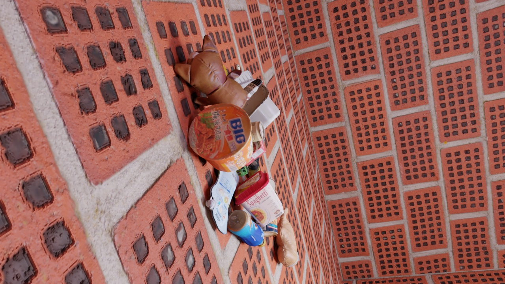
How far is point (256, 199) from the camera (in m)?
0.989
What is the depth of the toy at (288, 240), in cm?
142.6
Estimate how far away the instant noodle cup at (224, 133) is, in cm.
88.0
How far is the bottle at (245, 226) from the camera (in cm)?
104.2
